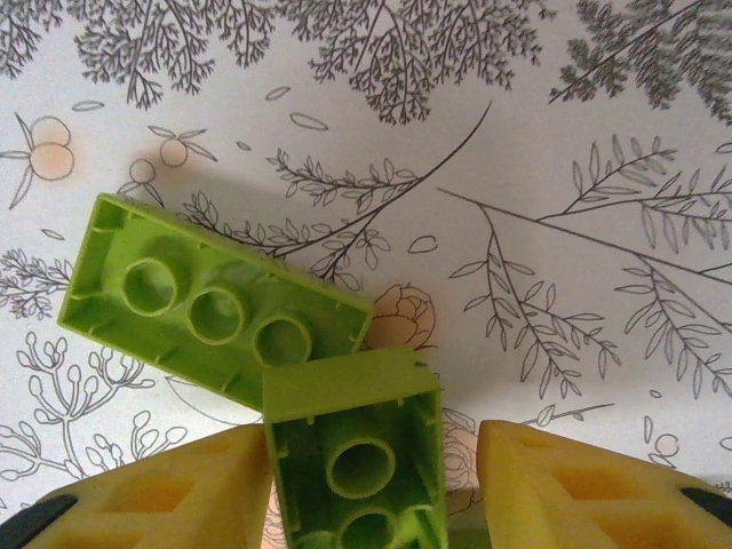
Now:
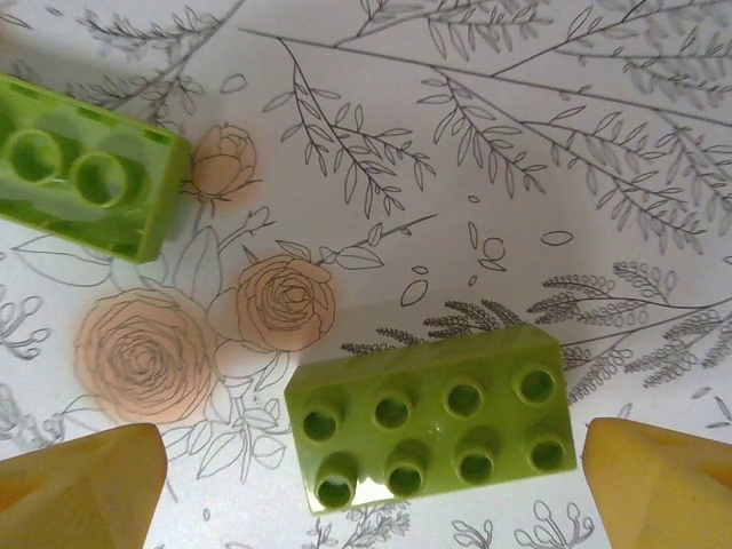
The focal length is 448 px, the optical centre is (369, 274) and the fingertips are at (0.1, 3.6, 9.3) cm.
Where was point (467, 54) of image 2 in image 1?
[677, 247]
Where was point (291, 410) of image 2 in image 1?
out of view
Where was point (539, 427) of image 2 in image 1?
out of view
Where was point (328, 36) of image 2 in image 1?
[533, 208]
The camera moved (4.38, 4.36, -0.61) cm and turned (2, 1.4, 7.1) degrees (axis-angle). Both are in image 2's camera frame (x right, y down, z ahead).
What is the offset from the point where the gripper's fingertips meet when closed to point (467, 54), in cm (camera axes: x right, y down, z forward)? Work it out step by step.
Match in image 1: (677, 247)
Lens distortion: small
With the camera's turn undone = (677, 247) rotated by (-2, -1.4, -7.1) degrees = (656, 226)
Shift in x = 656 - 467 = 189 px
Pixels from centre = 656 - 369 = 287 px
Depth = (focal length * move right - pixels from centre * move ahead) / shift = (448 * 4.38 - 287 * (-0.61)) / 189 = (1962.24 - (-175.07)) / 189 = 2137.31 / 189 = 11.3 cm
Right of the camera = (x - centre x) * depth / focal length = (467 - 369) * 11.3 / 448 = 2.5 cm
Down from the camera = (y - centre y) * depth / focal length = (54 - 274) * 11.3 / 448 = -5.5 cm
Offset = (right, down, depth) - fingertips = (2.5, -5.5, 11.3) - (0.1, 3.6, 9.3) = (2.4, -9.1, 2.0) cm
Between the fingers? no
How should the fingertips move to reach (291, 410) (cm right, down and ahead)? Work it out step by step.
Match in image 1: out of view, so can't triangulate
Estimated depth ~ 10.2 cm
Right of the camera = (x - centre x) * depth / focal length = (291 - 369) * 10.2 / 448 = -1.8 cm
Down from the camera = (y - centre y) * depth / focal length = (410 - 274) * 10.2 / 448 = 3.1 cm
Offset = (right, down, depth) - fingertips = (-1.8, 3.1, 10.2) - (0.1, 3.6, 9.3) = (-1.9, -0.5, 0.9) cm
Between the fingers? maybe
